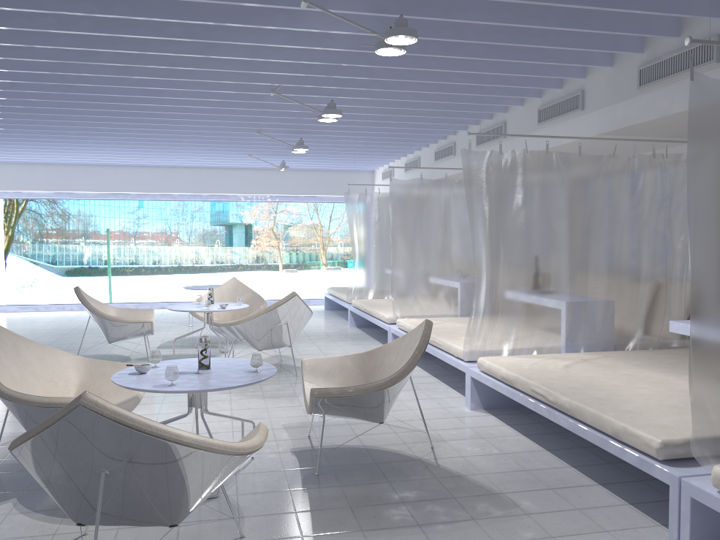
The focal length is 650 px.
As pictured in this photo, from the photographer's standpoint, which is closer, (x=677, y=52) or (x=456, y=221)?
(x=677, y=52)

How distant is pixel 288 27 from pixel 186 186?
7.79 m

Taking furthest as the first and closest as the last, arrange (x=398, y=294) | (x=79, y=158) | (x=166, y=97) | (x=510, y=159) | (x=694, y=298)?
(x=79, y=158) → (x=398, y=294) → (x=166, y=97) → (x=510, y=159) → (x=694, y=298)

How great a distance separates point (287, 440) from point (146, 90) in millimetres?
3399

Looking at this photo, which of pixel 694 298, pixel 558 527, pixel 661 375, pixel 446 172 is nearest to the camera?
pixel 694 298

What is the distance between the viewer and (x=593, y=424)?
3116 millimetres

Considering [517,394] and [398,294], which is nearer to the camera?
[517,394]

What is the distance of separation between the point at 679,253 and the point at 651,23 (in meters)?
1.91

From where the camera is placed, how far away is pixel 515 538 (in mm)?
2651

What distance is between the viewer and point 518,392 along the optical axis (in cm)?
389

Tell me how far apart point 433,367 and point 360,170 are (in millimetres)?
6235

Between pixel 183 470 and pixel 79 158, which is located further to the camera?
pixel 79 158

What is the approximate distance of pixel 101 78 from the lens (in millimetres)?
5215

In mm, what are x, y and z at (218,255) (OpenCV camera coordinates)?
(-2849, -294, 13048)

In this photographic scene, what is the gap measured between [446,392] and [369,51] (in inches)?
104

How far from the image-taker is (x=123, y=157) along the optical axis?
32.5 ft

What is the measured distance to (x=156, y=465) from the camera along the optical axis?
2113mm

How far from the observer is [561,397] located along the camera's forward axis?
3403mm

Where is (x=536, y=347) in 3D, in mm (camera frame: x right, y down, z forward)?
(1312, 574, 4799)

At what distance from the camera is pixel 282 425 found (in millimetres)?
4256

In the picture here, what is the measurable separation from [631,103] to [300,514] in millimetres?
3436

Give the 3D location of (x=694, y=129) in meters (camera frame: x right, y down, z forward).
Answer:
(1.26, -0.53, 2.44)

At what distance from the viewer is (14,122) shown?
701 cm
